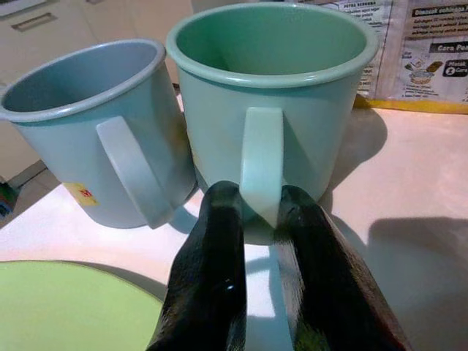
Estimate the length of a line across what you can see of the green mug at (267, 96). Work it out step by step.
Physical size ~ 7.5 cm
Edge pixels: (181, 85), (352, 107)
Size in pixels = sqrt((352 - 181)**2 + (107 - 85)**2) = 172 px
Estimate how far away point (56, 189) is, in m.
0.205
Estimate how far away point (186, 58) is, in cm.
11.6
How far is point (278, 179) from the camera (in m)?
0.086
